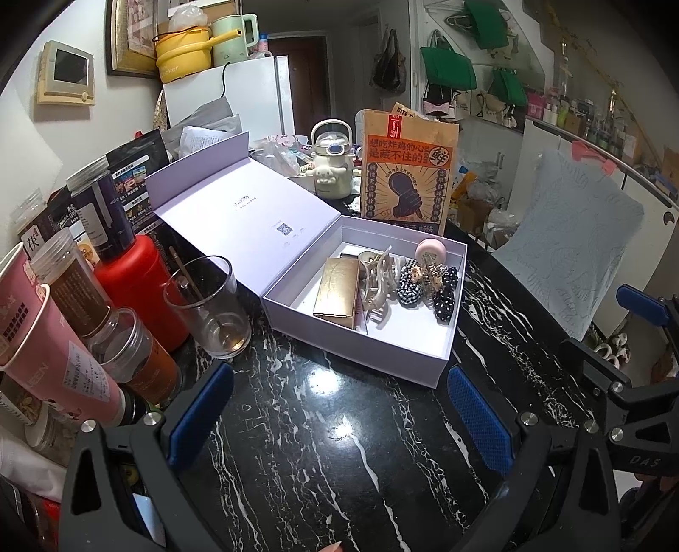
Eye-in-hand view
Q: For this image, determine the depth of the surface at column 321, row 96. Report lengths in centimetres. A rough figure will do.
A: 313 centimetres
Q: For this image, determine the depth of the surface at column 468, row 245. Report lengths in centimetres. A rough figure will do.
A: 47 centimetres
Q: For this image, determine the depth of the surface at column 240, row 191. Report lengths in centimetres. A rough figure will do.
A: 38 centimetres
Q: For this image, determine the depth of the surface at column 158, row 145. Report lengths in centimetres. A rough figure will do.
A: 28 centimetres
